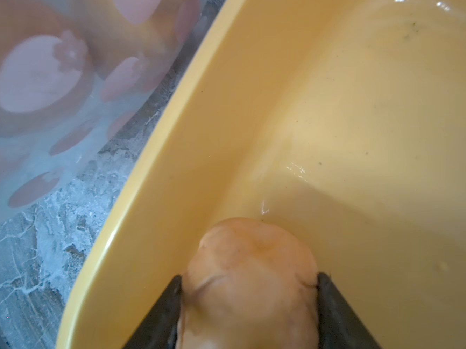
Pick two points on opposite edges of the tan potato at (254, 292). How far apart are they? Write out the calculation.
Real size ≈ 4.8 cm
Edge pixels: (182, 292), (316, 292)
Size in the image = 316 - 182 = 134 px
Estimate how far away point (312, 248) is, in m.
0.118
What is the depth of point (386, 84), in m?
0.113
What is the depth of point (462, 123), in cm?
10.1
